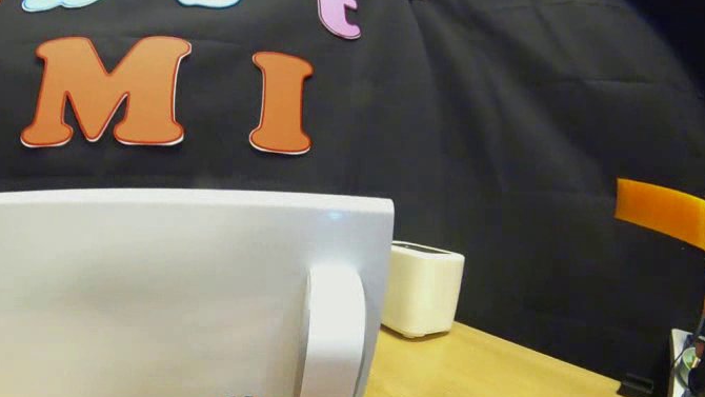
(1) Checking: how far is the point at x=66, y=134 from my camera right now? Roughly is fine.
Solution: 51 cm.
(2) Does the point at x=16, y=271 appear closer to the camera than the point at x=423, y=274 in this picture?
Solution: Yes.
(3) Compute the norm of the vector from the point at x=89, y=393 to the point at x=125, y=294. Roughly is fine.
Solution: 8 cm.
(4) what depth is the point at x=89, y=393 at
Roughly is fine.
Solution: 11 cm.
(5) Of the point at x=125, y=294 and the point at x=131, y=185, which is a longer way from the camera?
Solution: The point at x=131, y=185.
(6) The point at x=118, y=173: more than 100 cm from the lens or not?
Solution: No.
